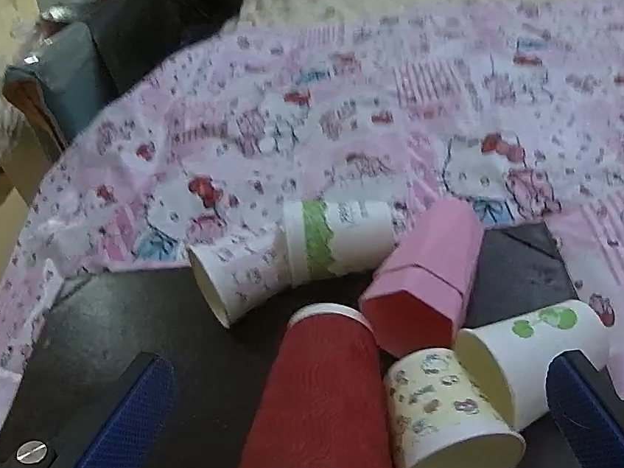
**If you stood opposite the camera facing the lens, which side is the white cup at pixel x=507, y=356 on, left or right?**
left

**A person stands in front of the camera, facing it. Which of their hands, left or right, is nearer to the white cup at pixel x=507, y=356?**
left

